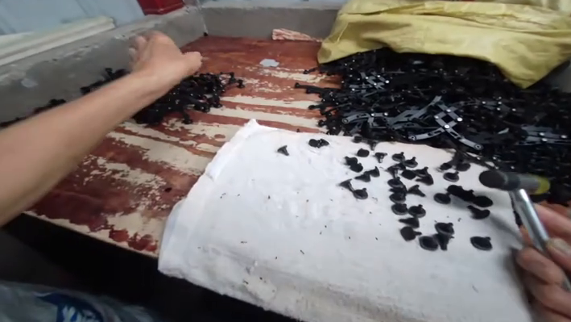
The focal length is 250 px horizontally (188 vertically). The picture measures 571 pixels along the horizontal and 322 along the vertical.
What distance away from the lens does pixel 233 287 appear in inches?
10.12

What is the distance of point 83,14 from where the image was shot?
1.812 ft

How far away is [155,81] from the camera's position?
0.755ft

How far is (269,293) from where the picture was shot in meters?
0.25

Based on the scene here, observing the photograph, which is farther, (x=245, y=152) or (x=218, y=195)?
(x=245, y=152)

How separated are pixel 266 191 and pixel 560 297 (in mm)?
254

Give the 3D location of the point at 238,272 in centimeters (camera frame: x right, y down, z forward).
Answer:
(-4.4, 13.3, 26.0)

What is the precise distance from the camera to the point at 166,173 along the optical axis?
1.180 ft

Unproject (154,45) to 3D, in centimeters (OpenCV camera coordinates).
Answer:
(-14.8, -17.3, 25.3)

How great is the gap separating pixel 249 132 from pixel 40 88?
0.43 m

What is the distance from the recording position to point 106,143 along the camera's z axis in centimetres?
40.8

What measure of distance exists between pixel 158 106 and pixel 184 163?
0.553ft

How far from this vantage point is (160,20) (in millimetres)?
636

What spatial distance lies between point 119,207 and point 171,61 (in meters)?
0.24

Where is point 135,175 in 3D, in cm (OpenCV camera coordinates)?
(-21.3, 2.4, 35.9)

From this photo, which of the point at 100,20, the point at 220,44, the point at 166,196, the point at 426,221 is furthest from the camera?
the point at 220,44

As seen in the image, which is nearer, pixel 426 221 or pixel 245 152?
pixel 426 221

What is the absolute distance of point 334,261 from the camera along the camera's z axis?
25.6 cm

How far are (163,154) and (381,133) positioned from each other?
0.33 m

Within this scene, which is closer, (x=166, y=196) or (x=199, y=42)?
(x=166, y=196)

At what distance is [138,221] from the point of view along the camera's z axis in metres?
0.31

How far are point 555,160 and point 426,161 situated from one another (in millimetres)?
179

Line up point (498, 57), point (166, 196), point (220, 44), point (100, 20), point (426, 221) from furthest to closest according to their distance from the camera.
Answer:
point (220, 44), point (100, 20), point (498, 57), point (166, 196), point (426, 221)
